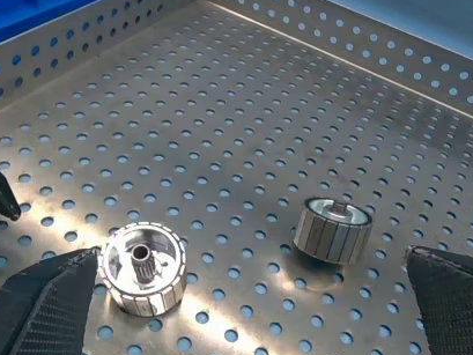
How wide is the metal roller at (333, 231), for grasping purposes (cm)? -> 3.4
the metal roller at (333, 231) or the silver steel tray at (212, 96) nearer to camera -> metal roller
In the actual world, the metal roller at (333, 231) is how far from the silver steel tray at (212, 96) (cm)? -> 16.1
